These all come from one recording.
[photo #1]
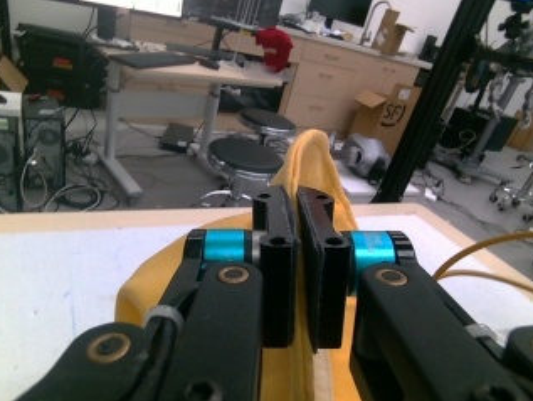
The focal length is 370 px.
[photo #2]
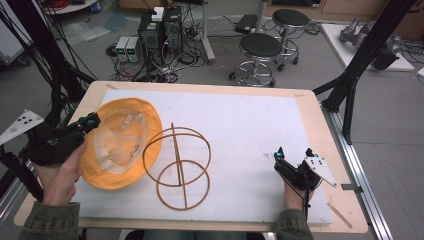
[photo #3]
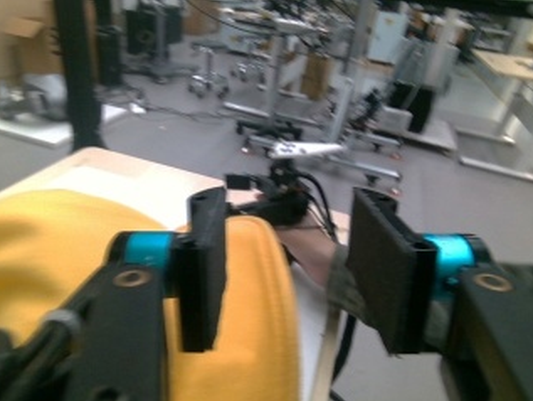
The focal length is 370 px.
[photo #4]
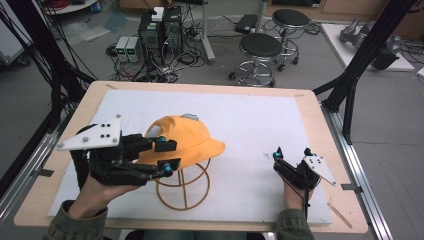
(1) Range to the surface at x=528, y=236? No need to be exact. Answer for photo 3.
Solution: 2.1 m
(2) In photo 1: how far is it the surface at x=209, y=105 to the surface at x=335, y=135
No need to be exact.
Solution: 1.5 m
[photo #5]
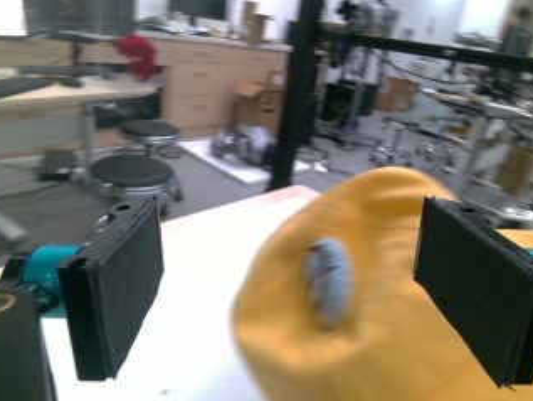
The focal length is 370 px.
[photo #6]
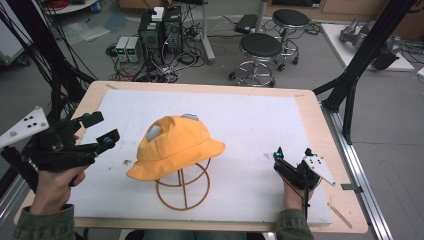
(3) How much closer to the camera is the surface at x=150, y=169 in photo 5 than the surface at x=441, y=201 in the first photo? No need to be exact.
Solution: 1.5 m
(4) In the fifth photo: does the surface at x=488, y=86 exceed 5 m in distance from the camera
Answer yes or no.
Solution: No
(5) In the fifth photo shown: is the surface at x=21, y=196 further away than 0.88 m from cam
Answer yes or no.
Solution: Yes
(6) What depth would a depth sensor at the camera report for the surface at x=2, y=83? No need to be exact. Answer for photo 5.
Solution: 1.4 m
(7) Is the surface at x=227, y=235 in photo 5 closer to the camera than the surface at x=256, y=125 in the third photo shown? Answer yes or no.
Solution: Yes
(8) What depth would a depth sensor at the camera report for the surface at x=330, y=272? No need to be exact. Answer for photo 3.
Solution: 0.5 m
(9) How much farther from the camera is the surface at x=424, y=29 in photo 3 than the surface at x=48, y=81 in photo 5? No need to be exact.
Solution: 1.2 m
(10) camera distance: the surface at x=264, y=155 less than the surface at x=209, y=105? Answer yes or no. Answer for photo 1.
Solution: Yes
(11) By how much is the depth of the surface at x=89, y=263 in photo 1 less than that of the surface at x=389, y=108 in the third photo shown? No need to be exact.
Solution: 2.5 m
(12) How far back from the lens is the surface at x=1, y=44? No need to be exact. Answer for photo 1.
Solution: 2.4 m
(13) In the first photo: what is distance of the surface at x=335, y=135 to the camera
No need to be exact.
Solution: 3.3 m
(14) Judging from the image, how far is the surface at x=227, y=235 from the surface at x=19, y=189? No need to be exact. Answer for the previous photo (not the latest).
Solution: 2.0 m
